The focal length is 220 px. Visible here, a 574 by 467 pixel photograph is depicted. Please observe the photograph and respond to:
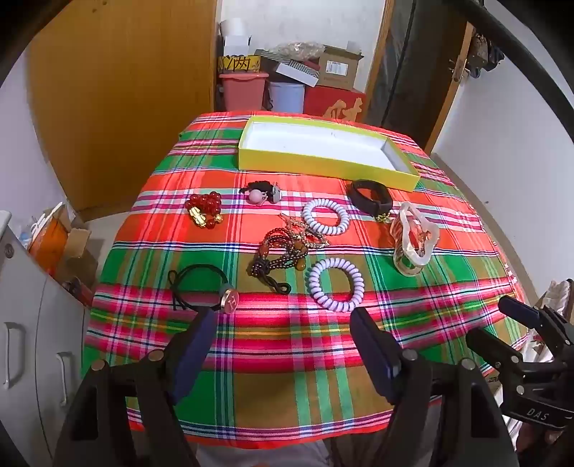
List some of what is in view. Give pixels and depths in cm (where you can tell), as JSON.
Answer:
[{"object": "pink-ball hair tie", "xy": [260, 192]}, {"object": "red bead bracelet", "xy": [205, 212]}, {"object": "shallow yellow box", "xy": [323, 167], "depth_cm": 28.7}, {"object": "grey cabinet", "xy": [32, 323]}, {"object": "pink bin", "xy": [244, 90], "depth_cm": 78.5}, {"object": "round charm", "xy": [229, 301], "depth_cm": 16.6}]

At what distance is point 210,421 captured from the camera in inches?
4.46

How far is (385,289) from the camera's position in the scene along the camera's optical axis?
19.7cm

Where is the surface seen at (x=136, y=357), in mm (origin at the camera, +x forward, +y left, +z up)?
(131, 118, -85)

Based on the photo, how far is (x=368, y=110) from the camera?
151.4 cm

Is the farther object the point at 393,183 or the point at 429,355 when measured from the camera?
the point at 393,183

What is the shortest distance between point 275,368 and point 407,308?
135mm

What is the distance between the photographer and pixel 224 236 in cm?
21.5

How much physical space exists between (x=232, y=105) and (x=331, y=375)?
1.06 metres

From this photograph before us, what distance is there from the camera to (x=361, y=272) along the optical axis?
0.21 m

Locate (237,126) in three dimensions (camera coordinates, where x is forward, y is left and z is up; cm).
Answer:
(39.1, 9.6, 25.2)

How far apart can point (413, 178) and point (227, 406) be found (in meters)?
0.37

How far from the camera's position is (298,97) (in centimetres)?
91.8

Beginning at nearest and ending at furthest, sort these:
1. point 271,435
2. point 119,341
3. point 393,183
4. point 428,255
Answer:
point 271,435 < point 119,341 < point 428,255 < point 393,183

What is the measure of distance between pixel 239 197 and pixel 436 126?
1310 millimetres

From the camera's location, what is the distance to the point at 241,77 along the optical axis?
2.390ft

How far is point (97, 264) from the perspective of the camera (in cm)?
68.1

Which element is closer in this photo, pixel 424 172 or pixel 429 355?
pixel 429 355
